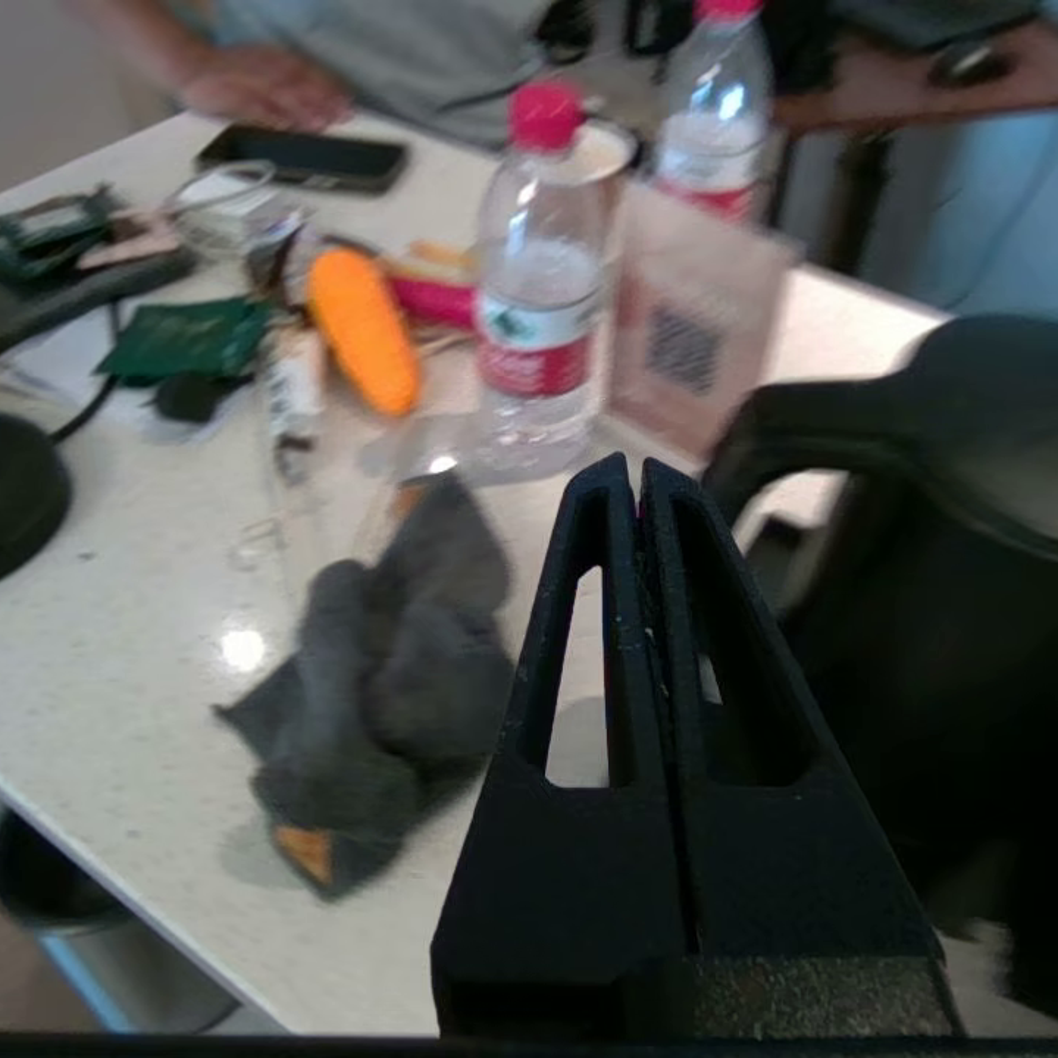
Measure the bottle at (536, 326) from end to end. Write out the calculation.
Actual size ≈ 20.8 cm
Opposite edges: (529, 475), (550, 83)
Apparent size = √((550 − 529)² + (475 − 83)²) = 393 px
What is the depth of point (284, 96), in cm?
84.8
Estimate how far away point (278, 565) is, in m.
0.503
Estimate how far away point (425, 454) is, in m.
0.563
